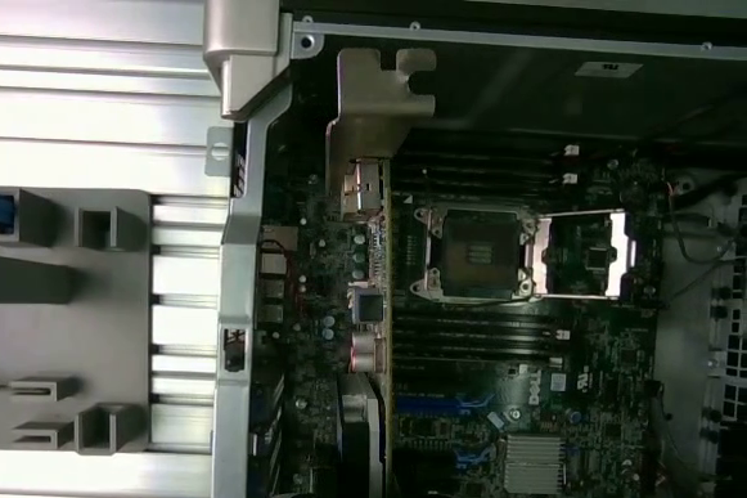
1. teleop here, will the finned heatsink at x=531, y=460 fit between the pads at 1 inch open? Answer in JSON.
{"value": false}
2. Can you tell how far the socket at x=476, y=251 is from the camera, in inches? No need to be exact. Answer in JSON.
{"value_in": 15}
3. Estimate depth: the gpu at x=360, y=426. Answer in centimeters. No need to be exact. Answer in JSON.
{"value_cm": 14}
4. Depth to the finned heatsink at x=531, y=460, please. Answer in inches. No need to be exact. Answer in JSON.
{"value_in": 15}
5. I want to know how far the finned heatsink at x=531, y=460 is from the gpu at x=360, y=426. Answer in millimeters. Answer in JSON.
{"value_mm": 293}
